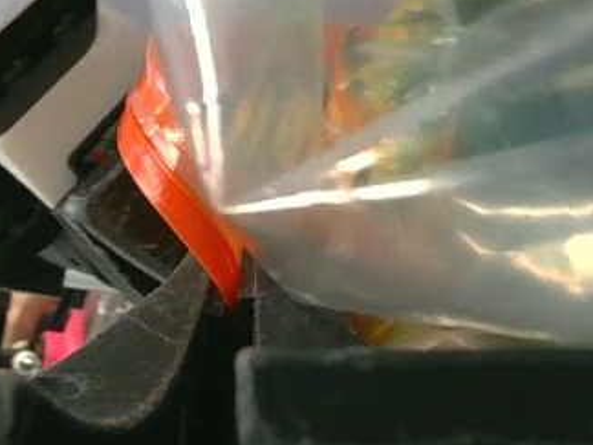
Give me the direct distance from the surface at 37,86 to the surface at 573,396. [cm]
The surface at 573,396 lies at a distance from the surface at 37,86 of about 18.1 centimetres.
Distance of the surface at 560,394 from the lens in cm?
The picture puts the surface at 560,394 at a depth of 3.5 centimetres.
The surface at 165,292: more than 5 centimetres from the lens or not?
Yes
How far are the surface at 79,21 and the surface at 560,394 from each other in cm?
The direct distance between the surface at 79,21 and the surface at 560,394 works out to 18.2 centimetres.
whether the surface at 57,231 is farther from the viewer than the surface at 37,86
Yes
